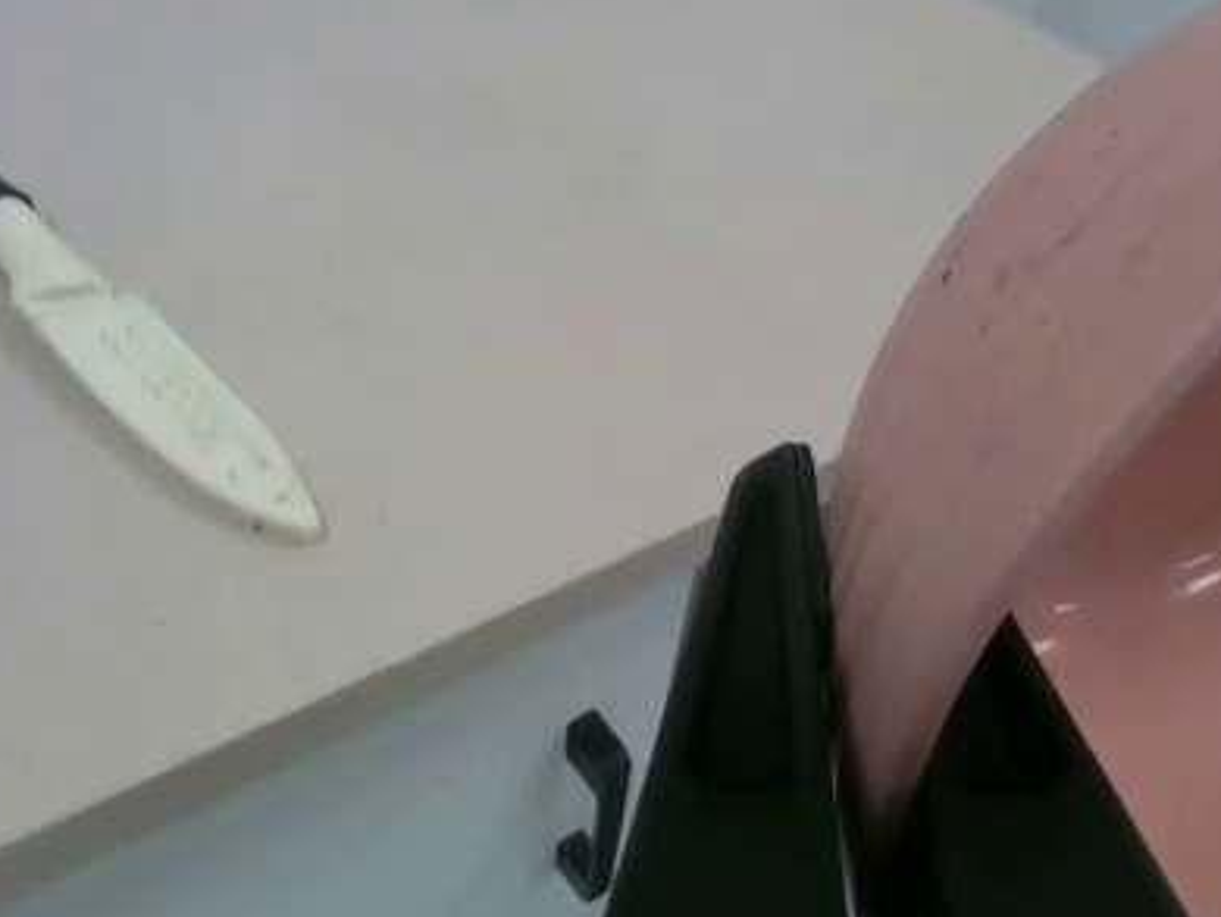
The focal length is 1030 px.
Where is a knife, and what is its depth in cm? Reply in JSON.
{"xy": [123, 352], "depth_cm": 25.3}
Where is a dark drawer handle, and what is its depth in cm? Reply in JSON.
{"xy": [596, 752], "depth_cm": 32.2}
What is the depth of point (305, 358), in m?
0.276
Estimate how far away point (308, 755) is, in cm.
21.0
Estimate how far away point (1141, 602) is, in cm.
14.6
